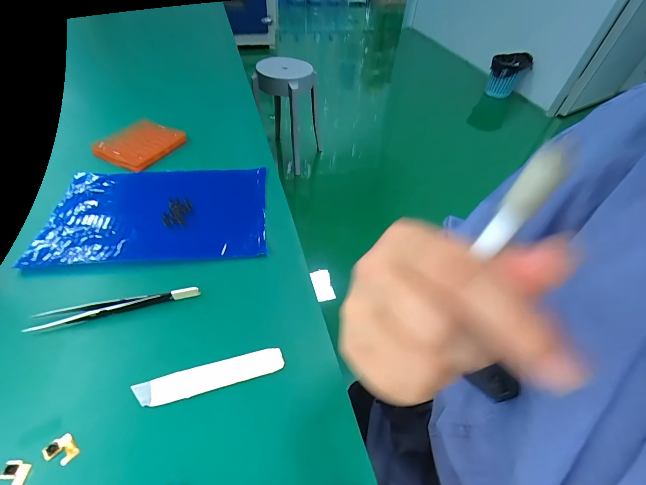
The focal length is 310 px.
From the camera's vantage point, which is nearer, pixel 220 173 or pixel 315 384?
pixel 315 384

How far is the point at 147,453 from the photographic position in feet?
0.636

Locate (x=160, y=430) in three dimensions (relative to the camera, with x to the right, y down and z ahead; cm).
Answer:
(-10.7, 12.4, 20.1)

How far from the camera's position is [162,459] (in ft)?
0.630

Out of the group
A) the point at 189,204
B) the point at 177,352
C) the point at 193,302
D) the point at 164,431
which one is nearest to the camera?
the point at 164,431

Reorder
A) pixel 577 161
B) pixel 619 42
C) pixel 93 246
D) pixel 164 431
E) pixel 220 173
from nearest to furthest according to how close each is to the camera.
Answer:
1. pixel 577 161
2. pixel 164 431
3. pixel 93 246
4. pixel 220 173
5. pixel 619 42

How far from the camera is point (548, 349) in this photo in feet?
0.281

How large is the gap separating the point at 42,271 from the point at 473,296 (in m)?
0.348

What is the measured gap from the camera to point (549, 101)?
1993 mm

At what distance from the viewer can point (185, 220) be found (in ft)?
1.111

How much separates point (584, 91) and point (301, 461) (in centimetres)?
267.9

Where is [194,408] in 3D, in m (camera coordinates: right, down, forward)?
(-0.088, 0.114, 0.210)

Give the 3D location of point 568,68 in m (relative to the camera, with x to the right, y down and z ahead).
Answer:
(1.505, -1.068, 1.880)

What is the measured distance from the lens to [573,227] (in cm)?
18.2

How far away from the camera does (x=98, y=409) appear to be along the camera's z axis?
0.206 meters

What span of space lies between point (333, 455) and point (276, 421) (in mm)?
44

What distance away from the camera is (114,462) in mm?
190

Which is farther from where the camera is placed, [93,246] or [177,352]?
[93,246]

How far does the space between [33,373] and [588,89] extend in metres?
2.820

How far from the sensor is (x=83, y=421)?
0.663 feet

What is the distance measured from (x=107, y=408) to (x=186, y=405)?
5.2cm

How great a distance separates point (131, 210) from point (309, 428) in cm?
27.7

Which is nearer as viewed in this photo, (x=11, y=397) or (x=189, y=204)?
(x=11, y=397)
